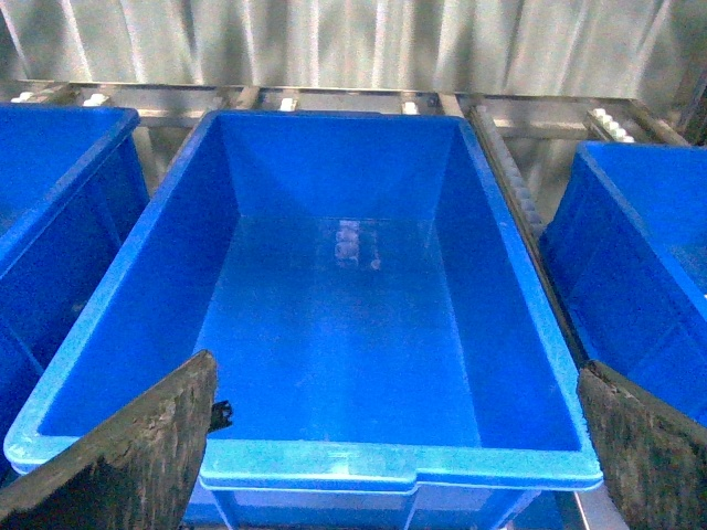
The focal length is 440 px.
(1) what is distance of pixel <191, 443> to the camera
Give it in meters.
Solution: 0.088 m.
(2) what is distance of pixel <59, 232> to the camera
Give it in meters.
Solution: 0.445 m.
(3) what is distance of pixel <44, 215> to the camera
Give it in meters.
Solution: 0.395 m.
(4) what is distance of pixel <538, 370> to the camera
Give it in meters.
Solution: 0.321 m.
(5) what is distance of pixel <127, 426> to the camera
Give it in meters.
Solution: 0.073 m.
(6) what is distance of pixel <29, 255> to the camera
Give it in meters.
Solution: 0.402 m.
